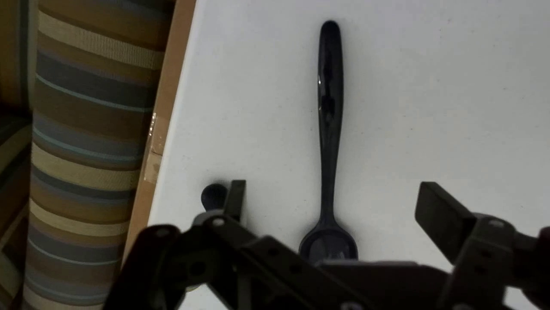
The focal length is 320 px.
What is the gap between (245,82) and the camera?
0.239 meters

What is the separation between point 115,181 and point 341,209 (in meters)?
0.238

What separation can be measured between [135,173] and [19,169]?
0.638ft

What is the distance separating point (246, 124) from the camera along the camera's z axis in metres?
0.252

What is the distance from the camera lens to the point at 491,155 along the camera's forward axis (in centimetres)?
26.1

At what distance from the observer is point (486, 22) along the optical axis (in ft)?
0.728

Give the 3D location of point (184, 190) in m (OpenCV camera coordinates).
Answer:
(-0.079, 0.030, 0.277)

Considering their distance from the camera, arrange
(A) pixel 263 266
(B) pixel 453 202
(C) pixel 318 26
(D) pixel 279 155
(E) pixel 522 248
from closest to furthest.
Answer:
(A) pixel 263 266 < (E) pixel 522 248 < (B) pixel 453 202 < (C) pixel 318 26 < (D) pixel 279 155

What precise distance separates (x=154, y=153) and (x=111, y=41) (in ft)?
0.355

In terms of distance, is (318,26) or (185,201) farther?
(185,201)

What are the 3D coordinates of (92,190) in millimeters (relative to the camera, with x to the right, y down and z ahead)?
(-194, 36, 336)

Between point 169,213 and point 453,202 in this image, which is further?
point 169,213

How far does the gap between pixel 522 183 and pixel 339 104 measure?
0.179 m

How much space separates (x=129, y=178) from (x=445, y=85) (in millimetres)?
316

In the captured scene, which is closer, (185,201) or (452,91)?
(452,91)

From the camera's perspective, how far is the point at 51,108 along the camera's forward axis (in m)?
0.306

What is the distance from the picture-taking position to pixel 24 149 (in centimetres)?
42.9

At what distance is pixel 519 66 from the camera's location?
0.233m

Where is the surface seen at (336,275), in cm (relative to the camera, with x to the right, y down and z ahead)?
(1.7, 3.2, 8.6)

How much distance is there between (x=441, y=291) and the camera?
0.075 meters

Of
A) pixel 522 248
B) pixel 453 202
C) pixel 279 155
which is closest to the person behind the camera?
pixel 522 248

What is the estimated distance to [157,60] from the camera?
30.3 cm

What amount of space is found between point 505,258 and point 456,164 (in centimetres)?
19.7
